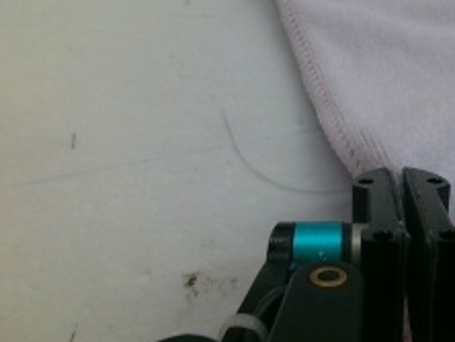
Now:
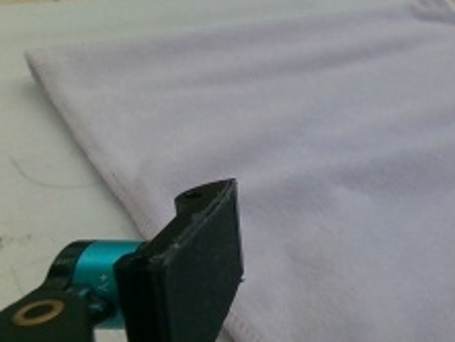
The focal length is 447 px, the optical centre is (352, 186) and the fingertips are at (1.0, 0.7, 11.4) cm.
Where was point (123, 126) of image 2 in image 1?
[372, 72]
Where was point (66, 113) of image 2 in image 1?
[297, 39]
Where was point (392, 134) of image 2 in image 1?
out of view
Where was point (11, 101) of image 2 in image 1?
[233, 6]
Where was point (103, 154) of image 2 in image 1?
[339, 113]
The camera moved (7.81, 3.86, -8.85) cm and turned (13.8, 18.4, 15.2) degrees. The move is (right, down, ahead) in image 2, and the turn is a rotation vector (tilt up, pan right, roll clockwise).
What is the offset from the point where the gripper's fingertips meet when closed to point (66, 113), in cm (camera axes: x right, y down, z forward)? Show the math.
Same point in image 1: (297, 39)
Lens distortion: small
Without the rotation = (297, 39) rotated by (-13.8, -18.4, -15.2) degrees = (121, 182)
Disparity in y = 182 − 113 = 69 px
Pixels from centre = 182 − 186 = -4 px
Depth = (focal length × move down − pixels from centre × move ahead) ÷ disparity = (447 × 3.86 − (-4) × (-8.85)) ÷ 69 = (1725.42 − 35.4) ÷ 69 = 1690.02 ÷ 69 = 24.5 cm
Right of the camera ≈ -15.9 cm
Down from the camera ≈ -4.0 cm
Offset = (right, down, depth) − fingertips = (-15.9, -4.0, 24.5) − (1.0, 0.7, 11.4) = (-16.9, -4.7, 13.1) cm
Would closing now pinch that exact spot? no
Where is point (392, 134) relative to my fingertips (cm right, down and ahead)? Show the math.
Same point in image 1: out of view, so can't triangulate
Depth ≈ 28.1 cm
Right of the camera = (x − centre x) × depth ÷ focal length = (392 − 352) × 28.1 ÷ 447 = 2.5 cm
Down from the camera = (y − centre y) × depth ÷ focal length = (134 − 186) × 28.1 ÷ 447 = -3.3 cm
Offset = (right, down, depth) − fingertips = (2.5, -3.3, 28.1) − (1.0, 0.7, 11.4) = (1.5, -4.0, 16.7) cm
Would closing now pinch that exact spot? no
